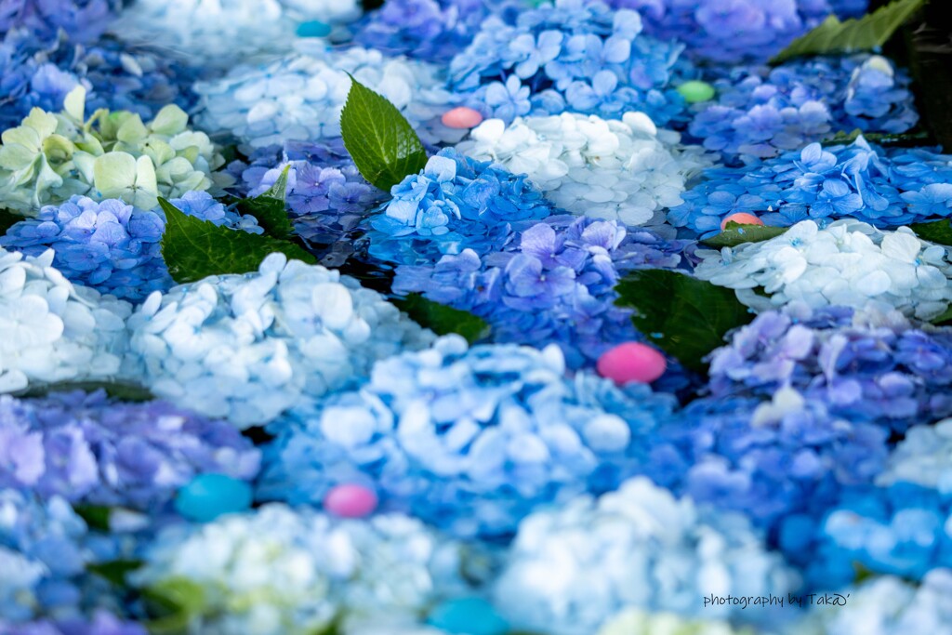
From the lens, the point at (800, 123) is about 98.3 cm away.
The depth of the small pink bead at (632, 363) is 74.1 cm.
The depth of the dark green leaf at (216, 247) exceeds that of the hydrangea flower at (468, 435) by 13.6 cm.
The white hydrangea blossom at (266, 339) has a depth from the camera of 74.0 cm.
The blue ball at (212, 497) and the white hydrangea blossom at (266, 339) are 9.5 cm apart.
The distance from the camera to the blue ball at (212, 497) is 67.2 cm.
